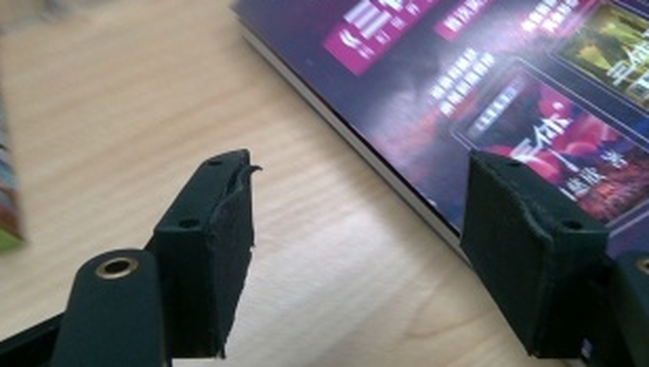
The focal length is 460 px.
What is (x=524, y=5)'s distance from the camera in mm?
183

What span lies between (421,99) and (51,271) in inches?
5.53

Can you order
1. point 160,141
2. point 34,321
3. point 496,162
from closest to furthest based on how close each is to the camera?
point 496,162, point 34,321, point 160,141

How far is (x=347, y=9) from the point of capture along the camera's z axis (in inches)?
7.71

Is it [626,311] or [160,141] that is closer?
[626,311]

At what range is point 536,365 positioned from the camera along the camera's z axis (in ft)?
0.450

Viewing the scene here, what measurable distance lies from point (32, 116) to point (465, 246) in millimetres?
183

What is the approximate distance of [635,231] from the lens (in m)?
0.134

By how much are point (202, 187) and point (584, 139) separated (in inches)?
5.02

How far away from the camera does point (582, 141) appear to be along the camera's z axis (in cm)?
15.0

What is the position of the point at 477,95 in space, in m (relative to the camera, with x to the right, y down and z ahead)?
(0.056, -0.032, 0.165)

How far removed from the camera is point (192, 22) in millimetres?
236

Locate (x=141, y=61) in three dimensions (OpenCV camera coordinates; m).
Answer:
(-0.088, -0.059, 0.214)

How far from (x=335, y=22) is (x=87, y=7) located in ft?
0.473

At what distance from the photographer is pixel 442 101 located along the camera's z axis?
16.7 cm

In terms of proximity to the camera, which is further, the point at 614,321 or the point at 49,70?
the point at 49,70

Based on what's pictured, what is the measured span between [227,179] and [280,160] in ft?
0.307

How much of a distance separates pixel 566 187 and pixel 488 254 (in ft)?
0.225

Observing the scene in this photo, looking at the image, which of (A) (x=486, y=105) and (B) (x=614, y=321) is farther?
(A) (x=486, y=105)

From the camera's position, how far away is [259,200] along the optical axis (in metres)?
0.169

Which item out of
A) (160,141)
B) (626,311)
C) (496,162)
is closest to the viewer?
(626,311)

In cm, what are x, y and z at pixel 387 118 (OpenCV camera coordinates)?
(2.3, -2.4, 16.8)

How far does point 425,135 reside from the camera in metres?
0.162
